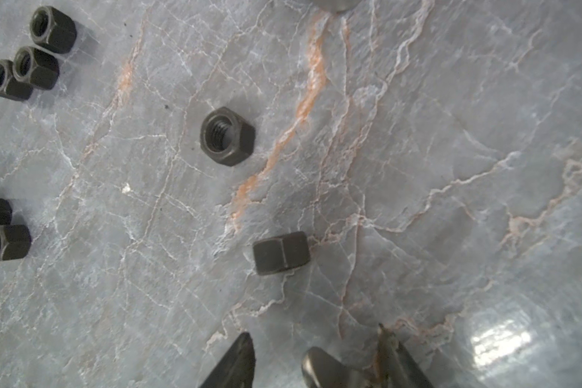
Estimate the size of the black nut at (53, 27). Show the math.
Real size ≈ 2.2 cm
Edges: (44, 47), (62, 11)
Size in the image = √((62 − 44)² + (47 − 11)²) = 40 px
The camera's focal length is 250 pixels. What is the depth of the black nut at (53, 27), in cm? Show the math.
Distance from the camera = focal length × real size / size in the image = 250 × 2.2 / 40 = 13.8 cm
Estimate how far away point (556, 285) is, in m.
0.083
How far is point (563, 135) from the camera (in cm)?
8.3
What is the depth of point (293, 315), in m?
0.109
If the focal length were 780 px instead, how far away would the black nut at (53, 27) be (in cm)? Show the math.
Distance from the camera = focal length × real size / size in the image = 780 × 2.2 / 40 = 42.9 cm
